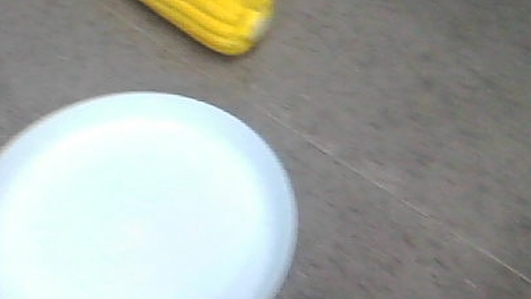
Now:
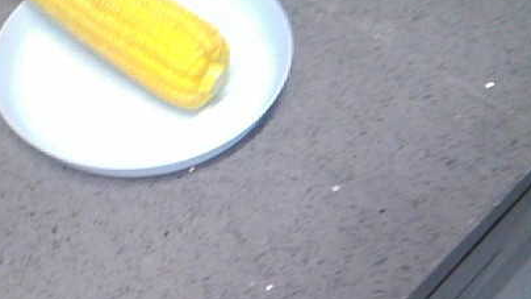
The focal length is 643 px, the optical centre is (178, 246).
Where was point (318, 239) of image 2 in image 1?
out of view
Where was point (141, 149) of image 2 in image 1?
out of view
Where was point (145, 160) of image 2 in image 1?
out of view
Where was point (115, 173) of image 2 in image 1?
out of view
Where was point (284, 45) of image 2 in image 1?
[282, 211]
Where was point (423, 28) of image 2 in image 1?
[425, 176]
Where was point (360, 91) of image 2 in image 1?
[365, 257]
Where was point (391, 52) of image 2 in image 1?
[393, 206]
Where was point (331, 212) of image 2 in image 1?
out of view
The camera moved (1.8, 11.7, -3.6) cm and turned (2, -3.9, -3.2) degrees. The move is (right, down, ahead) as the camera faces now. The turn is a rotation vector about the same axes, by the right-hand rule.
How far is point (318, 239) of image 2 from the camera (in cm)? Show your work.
Same point in image 1: out of view, so can't triangulate
Depth ≈ 33.6 cm
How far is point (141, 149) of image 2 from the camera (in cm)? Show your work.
Same point in image 1: out of view, so can't triangulate
Depth ≈ 37.0 cm
